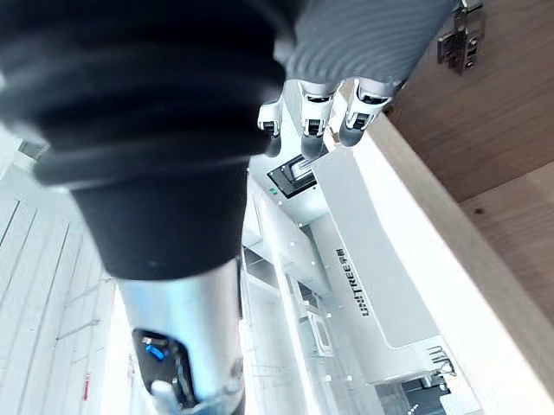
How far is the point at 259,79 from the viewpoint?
0.06 metres

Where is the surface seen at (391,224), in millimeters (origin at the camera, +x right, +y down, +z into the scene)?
(105, 6, 224)

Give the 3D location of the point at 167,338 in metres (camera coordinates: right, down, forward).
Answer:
(-0.027, 0.032, 0.069)

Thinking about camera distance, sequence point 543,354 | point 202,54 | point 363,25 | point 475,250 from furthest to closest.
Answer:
1. point 475,250
2. point 543,354
3. point 363,25
4. point 202,54

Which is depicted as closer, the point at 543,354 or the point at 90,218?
the point at 90,218

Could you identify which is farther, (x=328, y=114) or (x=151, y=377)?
(x=328, y=114)

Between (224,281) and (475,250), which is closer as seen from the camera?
(224,281)

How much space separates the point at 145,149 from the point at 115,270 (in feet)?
0.10

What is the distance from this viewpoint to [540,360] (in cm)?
11.9

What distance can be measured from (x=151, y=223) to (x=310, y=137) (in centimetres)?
14.0

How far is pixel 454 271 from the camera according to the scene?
0.476 ft

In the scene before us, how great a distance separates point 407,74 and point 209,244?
0.297 ft

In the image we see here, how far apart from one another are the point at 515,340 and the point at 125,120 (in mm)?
184

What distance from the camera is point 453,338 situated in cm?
14.6

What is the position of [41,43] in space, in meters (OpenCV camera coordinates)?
(-0.038, -0.029, 0.043)

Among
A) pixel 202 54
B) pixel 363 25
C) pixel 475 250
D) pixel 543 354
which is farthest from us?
pixel 475 250

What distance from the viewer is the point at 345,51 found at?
0.08 m

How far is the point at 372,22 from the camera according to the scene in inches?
2.64

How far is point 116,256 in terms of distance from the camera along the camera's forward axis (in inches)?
2.39

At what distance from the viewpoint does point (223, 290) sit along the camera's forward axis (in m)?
0.07

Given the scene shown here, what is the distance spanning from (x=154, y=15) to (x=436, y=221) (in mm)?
186

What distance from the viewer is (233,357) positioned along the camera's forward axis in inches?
3.45

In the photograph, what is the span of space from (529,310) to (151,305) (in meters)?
0.18
